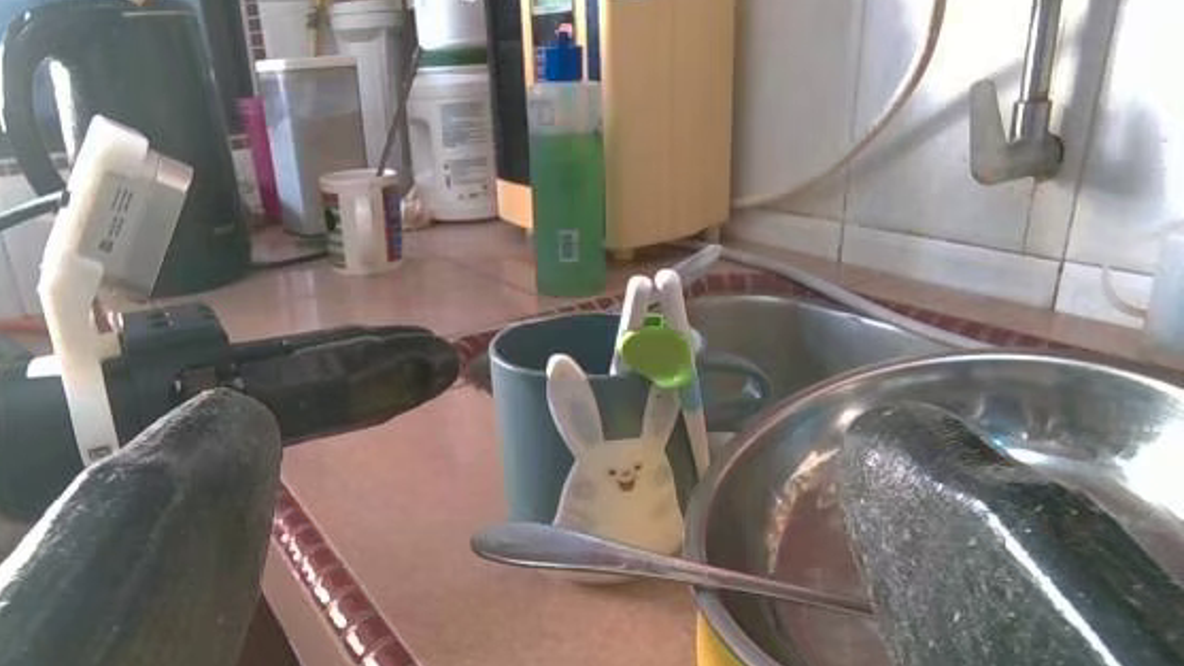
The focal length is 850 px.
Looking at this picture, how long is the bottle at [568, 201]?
roughly 21.2 cm
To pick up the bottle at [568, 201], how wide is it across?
roughly 5.9 cm
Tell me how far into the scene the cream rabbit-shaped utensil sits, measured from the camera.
roughly 31.8 cm
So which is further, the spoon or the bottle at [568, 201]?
the bottle
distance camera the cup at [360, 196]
roughly 80.7 cm
